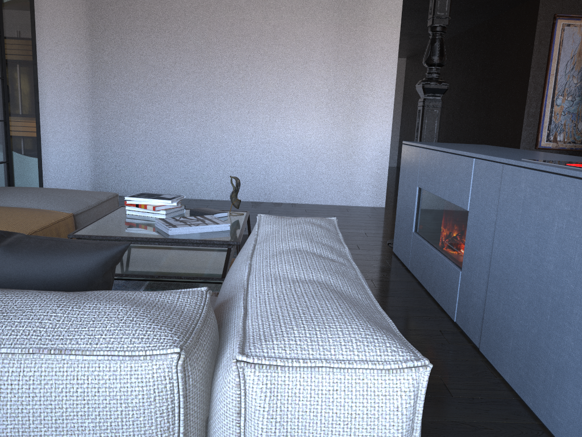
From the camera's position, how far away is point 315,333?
0.70m

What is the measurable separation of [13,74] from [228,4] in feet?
8.15

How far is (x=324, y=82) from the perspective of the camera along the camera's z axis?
5621mm

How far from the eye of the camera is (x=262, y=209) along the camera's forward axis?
540cm

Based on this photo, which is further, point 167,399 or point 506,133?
point 506,133

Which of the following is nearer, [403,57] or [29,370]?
[29,370]

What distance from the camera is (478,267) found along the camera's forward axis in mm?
2234

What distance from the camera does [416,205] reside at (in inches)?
128

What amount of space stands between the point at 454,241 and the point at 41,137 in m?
4.88

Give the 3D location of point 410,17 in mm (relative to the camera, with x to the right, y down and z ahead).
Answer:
(1656, -2831, 7008)

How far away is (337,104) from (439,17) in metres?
2.09

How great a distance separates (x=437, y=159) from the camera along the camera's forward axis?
2859mm

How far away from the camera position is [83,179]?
5.77 m

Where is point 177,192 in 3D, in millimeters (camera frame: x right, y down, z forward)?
(-1317, -343, 5823)

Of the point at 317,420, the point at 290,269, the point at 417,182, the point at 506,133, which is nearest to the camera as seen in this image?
the point at 317,420

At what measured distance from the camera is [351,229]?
4.59m

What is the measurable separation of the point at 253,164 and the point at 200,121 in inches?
29.6

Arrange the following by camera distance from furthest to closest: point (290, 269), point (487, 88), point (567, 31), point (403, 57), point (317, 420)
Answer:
point (403, 57)
point (487, 88)
point (567, 31)
point (290, 269)
point (317, 420)

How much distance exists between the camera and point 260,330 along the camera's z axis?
72 centimetres

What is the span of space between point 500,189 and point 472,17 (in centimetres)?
567

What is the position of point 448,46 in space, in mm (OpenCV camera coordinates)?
(2643, -2926, 8445)

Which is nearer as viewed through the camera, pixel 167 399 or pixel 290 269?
pixel 167 399

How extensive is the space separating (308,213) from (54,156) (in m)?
2.97
